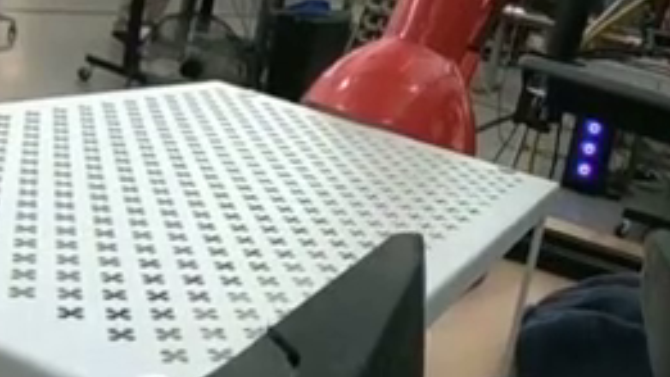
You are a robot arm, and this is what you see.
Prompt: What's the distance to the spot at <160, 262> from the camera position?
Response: roughly 264 millimeters

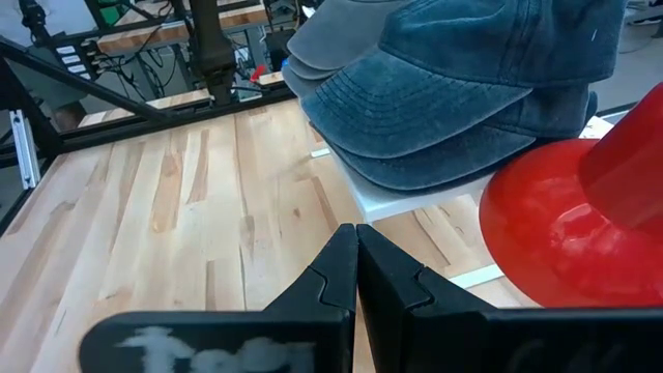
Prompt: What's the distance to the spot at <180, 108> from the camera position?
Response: roughly 775 millimeters

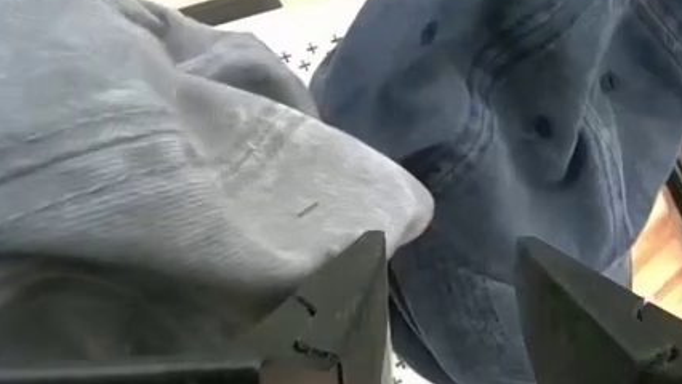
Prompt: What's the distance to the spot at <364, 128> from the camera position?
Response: roughly 187 millimeters

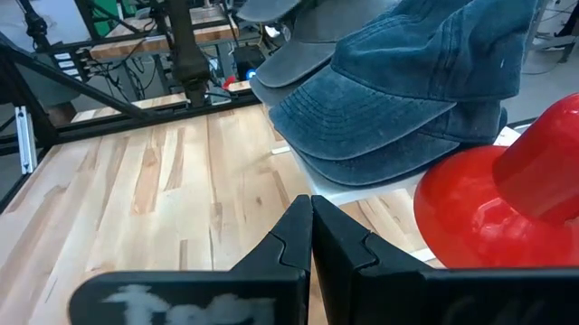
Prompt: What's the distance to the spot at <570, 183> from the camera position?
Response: roughly 152 millimeters

